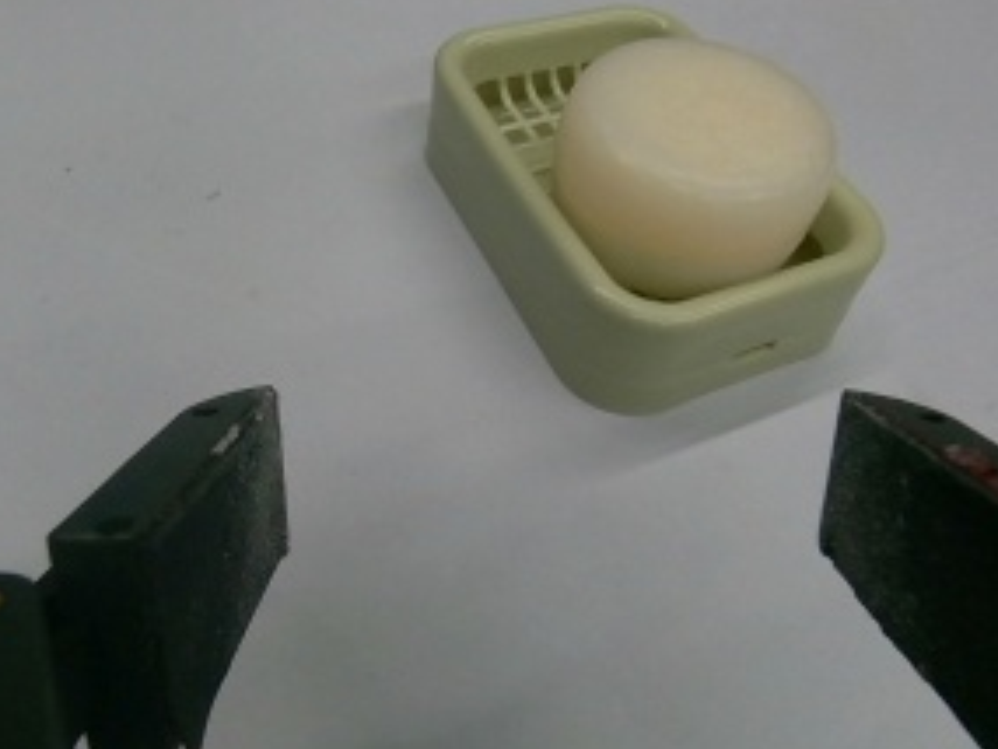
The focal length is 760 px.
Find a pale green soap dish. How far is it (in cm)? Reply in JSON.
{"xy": [642, 351], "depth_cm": 17.1}
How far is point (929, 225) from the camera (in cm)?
24.1
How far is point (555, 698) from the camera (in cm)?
15.0
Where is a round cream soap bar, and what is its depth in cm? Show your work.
Pixel: (695, 159)
Endpoints: (555, 169), (831, 169)
Apparent size = 831 - 555 = 276 px
True size ~ 6.4 cm
Distance = focal length * true size / apparent size = 760 * 6.4 / 276 = 17.6 cm
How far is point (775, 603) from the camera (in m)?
0.164
